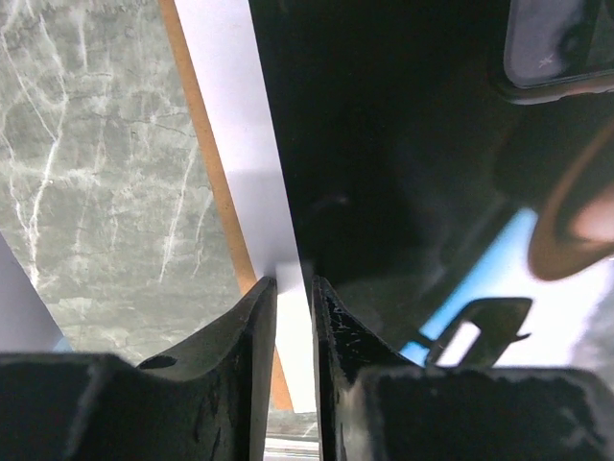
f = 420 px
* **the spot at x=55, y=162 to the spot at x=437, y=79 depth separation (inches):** 1
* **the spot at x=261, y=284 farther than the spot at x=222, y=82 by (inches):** 1
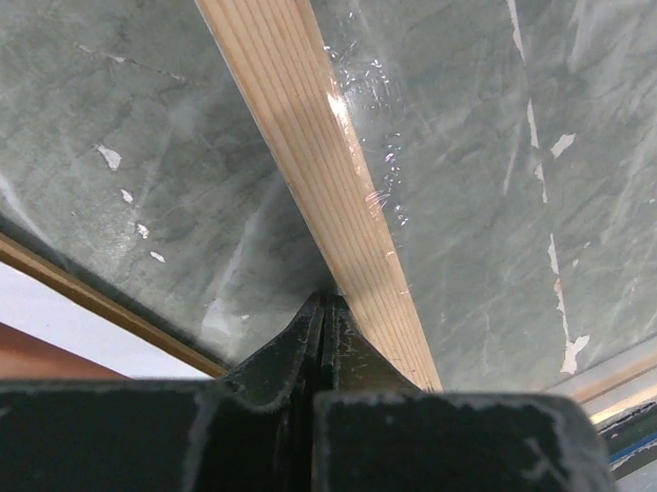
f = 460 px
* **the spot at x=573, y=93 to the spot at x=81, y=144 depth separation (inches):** 1
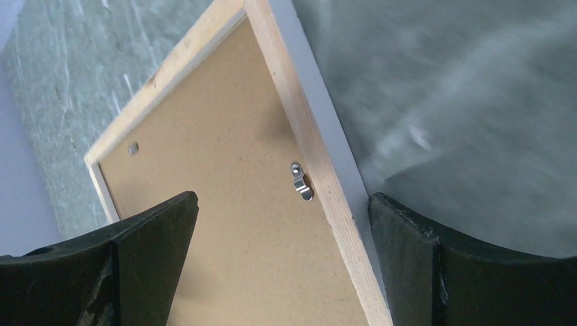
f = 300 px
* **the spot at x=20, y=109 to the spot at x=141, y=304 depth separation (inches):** 19
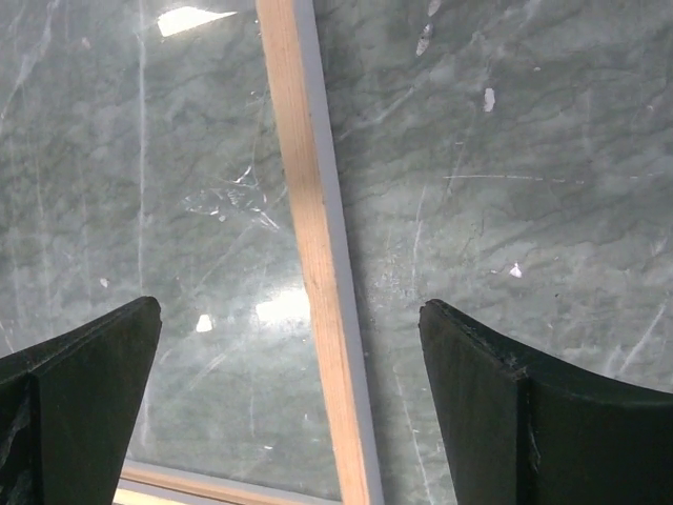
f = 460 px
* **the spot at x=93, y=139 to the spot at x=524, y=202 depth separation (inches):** 2
